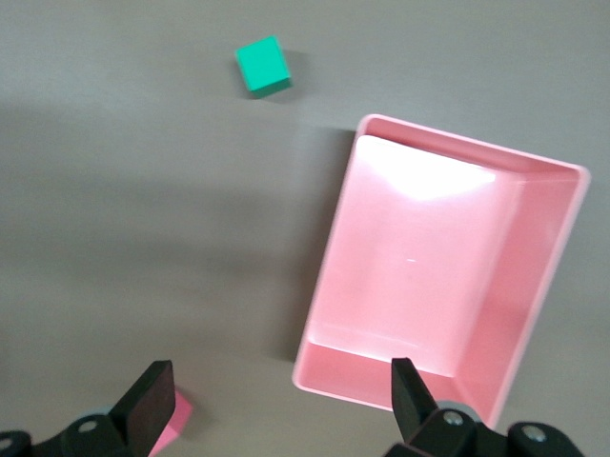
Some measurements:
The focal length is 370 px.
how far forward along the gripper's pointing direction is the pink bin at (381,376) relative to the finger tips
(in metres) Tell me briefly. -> Roughly 0.31 meters ahead of the tips.
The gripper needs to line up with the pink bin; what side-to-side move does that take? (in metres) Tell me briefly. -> 0.11 meters to the right.
